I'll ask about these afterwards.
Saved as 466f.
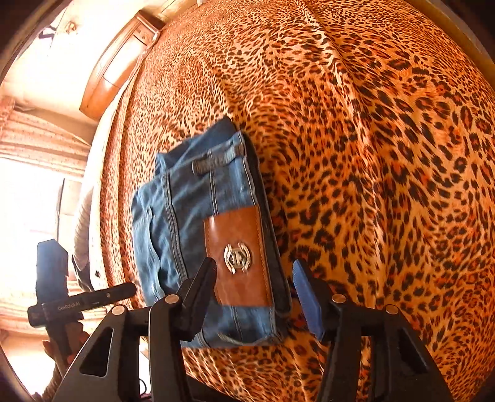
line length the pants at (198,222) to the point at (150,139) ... 315 millimetres.
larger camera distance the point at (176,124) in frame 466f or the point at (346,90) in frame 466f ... The point at (176,124) in frame 466f.
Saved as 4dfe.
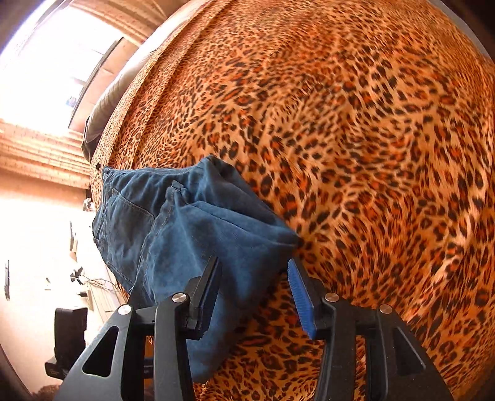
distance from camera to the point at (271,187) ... 193 millimetres.
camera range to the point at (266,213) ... 176 millimetres.
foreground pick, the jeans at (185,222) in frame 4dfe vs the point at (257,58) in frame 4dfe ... The jeans at (185,222) in frame 4dfe.
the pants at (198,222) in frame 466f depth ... 187 millimetres.
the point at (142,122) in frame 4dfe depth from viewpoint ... 372 millimetres.
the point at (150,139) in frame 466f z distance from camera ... 371 millimetres.
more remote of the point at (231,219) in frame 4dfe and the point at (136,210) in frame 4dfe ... The point at (136,210) in frame 4dfe.
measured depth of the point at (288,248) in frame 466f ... 173 millimetres.
